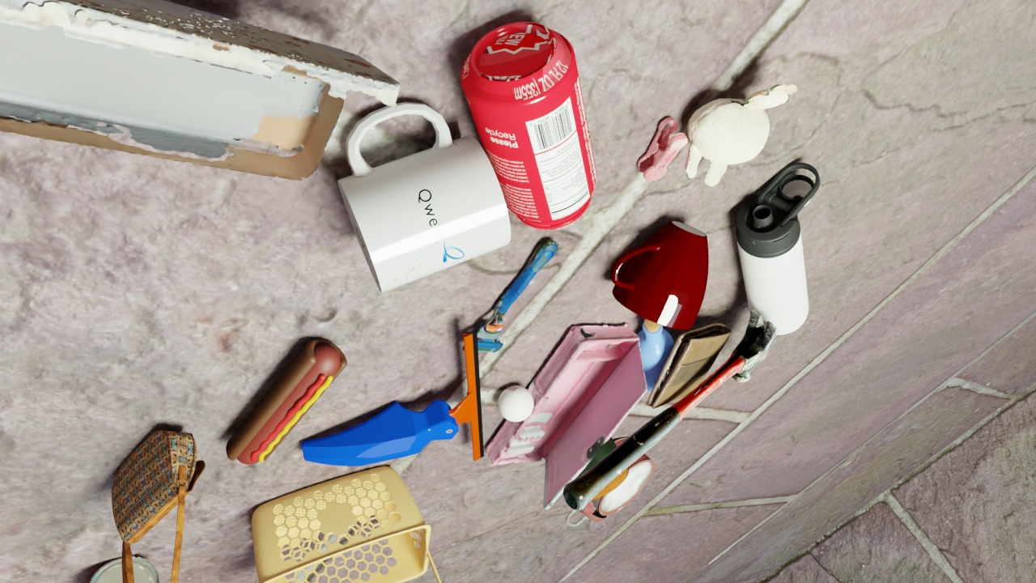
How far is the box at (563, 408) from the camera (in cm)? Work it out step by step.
Opposite edges: (626, 323), (517, 462)
Physical size parallel to the image plane ≈ 20.4 cm
Apparent size = √((626 − 517)² + (462 − 323)²) = 177 px
Focal length ≈ 740 px
Distance = focal length × physical size ÷ apparent size = 740 × 20.4 ÷ 177 = 85.3 cm
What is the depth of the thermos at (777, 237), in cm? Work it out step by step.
Opposite edges: (792, 161), (777, 335)
Physical size parallel to the image plane ≈ 19.5 cm
Apparent size = √((792 − 777)² + (335 − 161)²) = 175 px
Distance = focal length × physical size ÷ apparent size = 740 × 19.5 ÷ 175 = 82.5 cm
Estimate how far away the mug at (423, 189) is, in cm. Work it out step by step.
Opposite edges: (386, 106), (448, 268)
Physical size parallel to the image plane ≈ 12.1 cm
Apparent size = √((448 − 386)² + (268 − 106)²) = 173 px
Distance = focal length × physical size ÷ apparent size = 740 × 12.1 ÷ 173 = 51.8 cm
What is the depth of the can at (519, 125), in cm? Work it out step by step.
Opposite edges: (506, 24), (557, 228)
Physical size parallel to the image plane ≈ 14.7 cm
Apparent size = √((557 − 506)² + (228 − 24)²) = 210 px
Distance = focal length × physical size ÷ apparent size = 740 × 14.7 ÷ 210 = 51.8 cm
